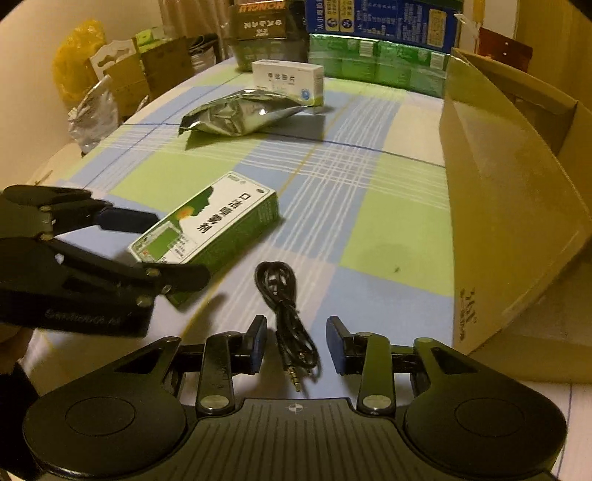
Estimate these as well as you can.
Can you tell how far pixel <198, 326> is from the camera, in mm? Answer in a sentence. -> The range from the camera to pixel <198, 326> is 177 millimetres.
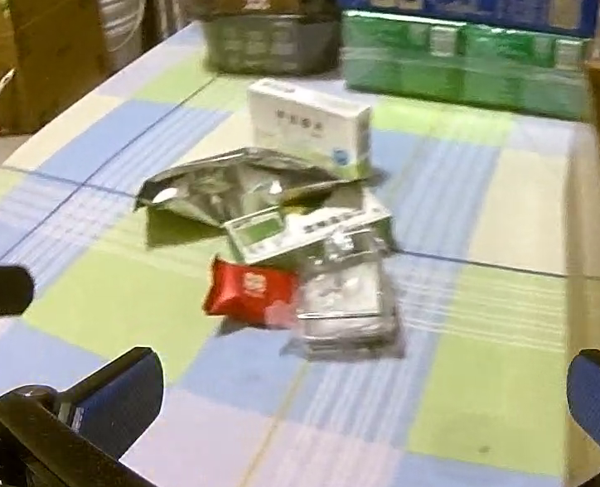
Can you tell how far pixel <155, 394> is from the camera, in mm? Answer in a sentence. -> The range from the camera to pixel <155, 394> is 118 millimetres.
